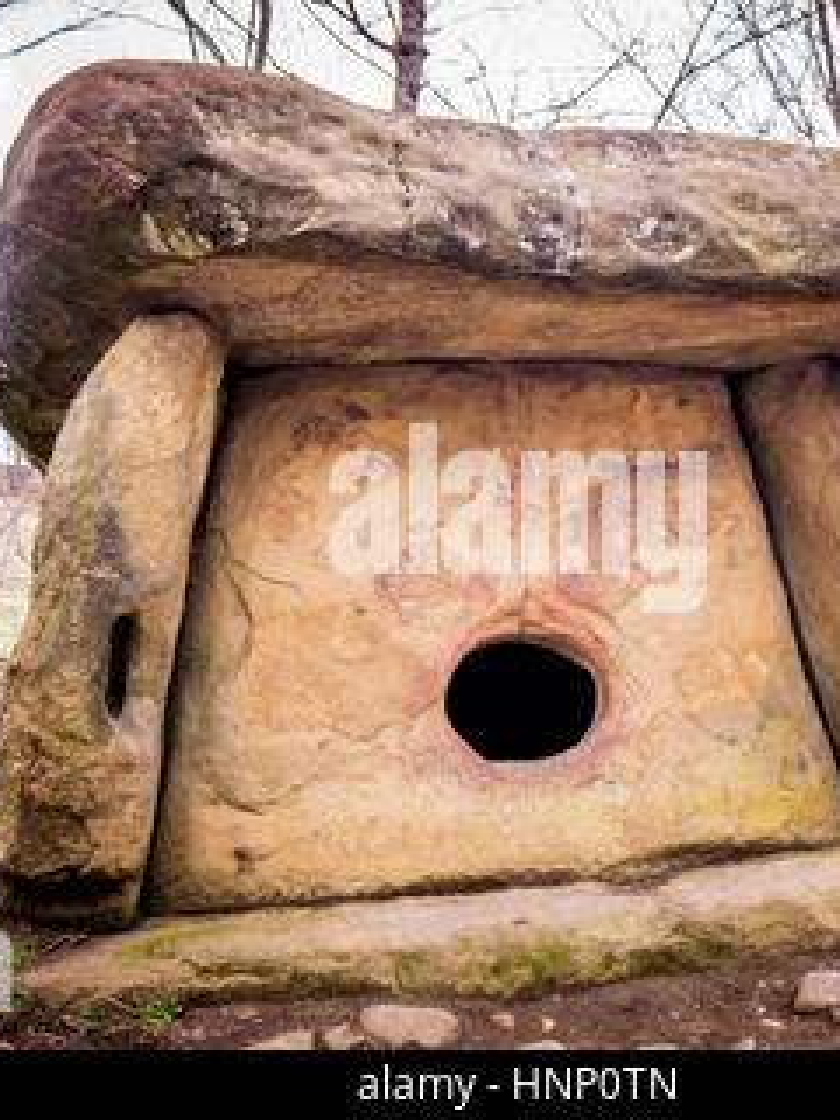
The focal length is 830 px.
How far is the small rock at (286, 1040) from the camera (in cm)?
163.8
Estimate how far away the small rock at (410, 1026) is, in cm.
170.0
